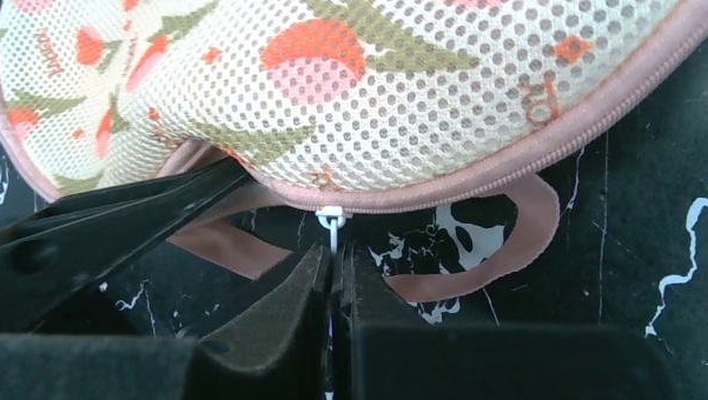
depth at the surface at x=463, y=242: 18.5 centimetres
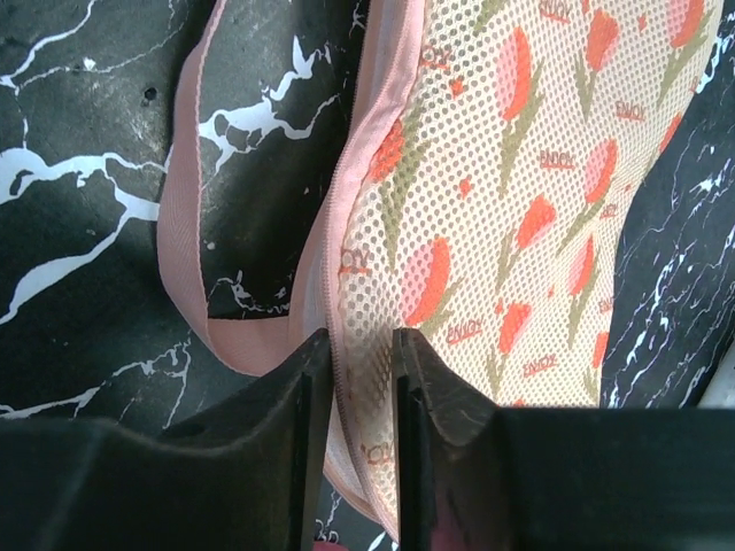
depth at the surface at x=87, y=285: 15.1 centimetres
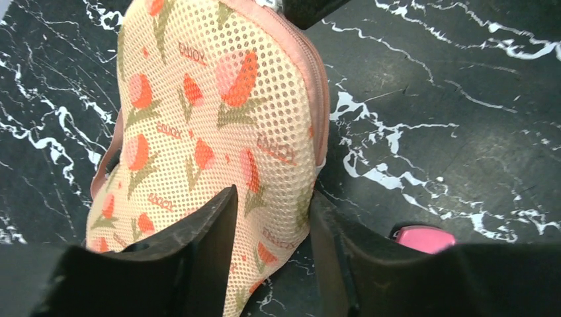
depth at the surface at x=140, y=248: 7.4 centimetres
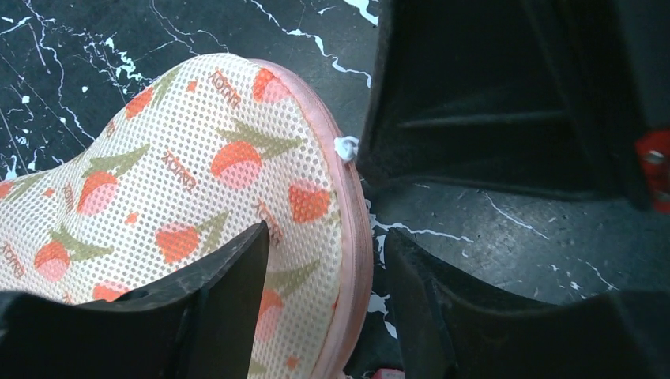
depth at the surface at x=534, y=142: 7.7 centimetres
